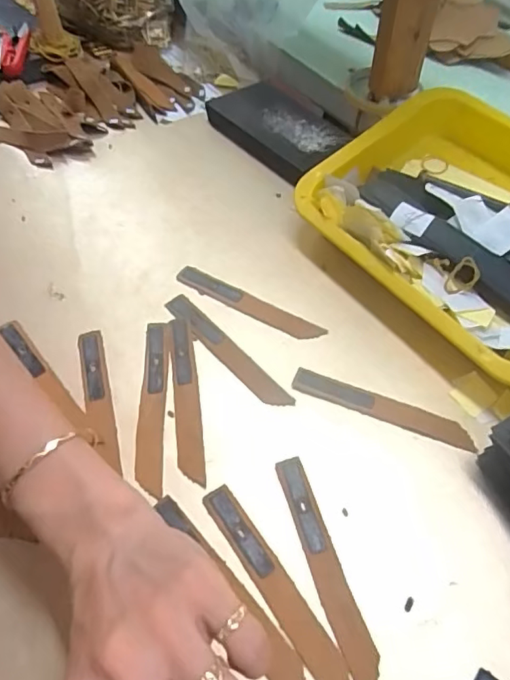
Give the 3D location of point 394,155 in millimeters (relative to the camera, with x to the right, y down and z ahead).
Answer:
(130, -172, 470)

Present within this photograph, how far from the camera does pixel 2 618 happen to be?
0.989ft

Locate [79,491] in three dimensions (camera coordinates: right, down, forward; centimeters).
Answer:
(-8.3, 7.2, 27.1)

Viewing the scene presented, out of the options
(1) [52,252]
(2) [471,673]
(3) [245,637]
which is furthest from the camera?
(1) [52,252]

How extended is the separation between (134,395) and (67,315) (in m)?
0.092

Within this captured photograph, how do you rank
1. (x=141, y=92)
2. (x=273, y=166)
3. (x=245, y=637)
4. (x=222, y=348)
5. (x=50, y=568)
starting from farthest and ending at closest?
1. (x=141, y=92)
2. (x=273, y=166)
3. (x=222, y=348)
4. (x=50, y=568)
5. (x=245, y=637)

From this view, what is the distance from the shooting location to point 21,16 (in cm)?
63.2

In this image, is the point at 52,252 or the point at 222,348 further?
the point at 52,252

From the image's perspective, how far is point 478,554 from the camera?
0.306 meters

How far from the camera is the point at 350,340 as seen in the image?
393 mm

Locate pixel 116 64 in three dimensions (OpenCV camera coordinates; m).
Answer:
(-0.160, -0.319, 0.598)

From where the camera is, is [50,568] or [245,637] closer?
[245,637]

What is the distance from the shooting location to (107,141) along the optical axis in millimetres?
535

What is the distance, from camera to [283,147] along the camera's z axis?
0.504 m

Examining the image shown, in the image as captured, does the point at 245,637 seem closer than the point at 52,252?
Yes

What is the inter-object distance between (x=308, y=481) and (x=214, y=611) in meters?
0.126

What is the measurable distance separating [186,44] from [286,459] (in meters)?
0.531

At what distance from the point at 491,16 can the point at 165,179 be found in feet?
1.364

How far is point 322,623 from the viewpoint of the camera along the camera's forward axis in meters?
0.290

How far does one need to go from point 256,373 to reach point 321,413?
53mm

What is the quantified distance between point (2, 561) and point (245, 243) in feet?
0.911

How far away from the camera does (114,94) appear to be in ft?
1.849

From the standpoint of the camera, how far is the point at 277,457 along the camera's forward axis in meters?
0.342
